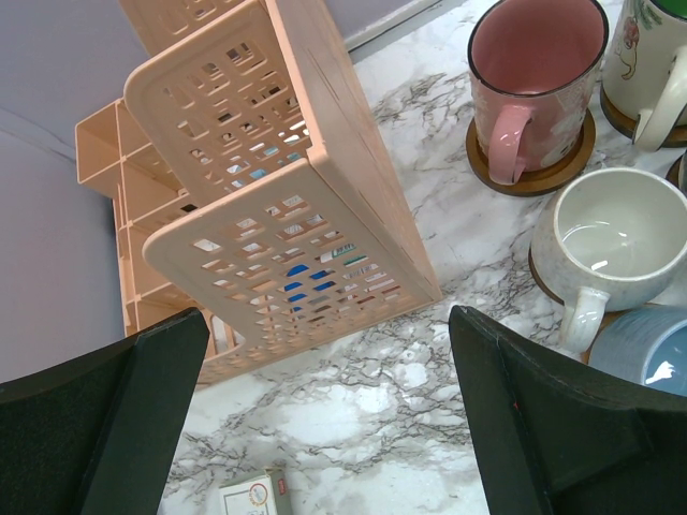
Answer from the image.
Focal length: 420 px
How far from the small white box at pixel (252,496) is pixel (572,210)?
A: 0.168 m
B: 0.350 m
B
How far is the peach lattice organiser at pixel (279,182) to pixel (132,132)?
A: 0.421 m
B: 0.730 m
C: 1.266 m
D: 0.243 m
A
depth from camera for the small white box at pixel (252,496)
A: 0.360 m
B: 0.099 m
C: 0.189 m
A
